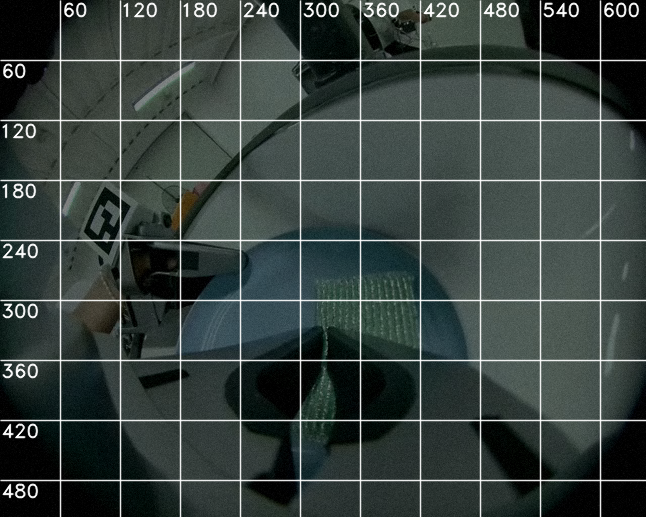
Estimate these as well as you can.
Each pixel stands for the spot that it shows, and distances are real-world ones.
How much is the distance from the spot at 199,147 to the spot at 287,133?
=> 445.8 centimetres
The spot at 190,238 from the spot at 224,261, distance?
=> 12.6 centimetres
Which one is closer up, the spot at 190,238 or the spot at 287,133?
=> the spot at 287,133
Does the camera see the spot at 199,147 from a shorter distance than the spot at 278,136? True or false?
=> false
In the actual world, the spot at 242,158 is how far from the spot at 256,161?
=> 4.4 centimetres
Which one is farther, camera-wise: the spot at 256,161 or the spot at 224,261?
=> the spot at 256,161
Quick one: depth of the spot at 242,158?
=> 19.5 centimetres
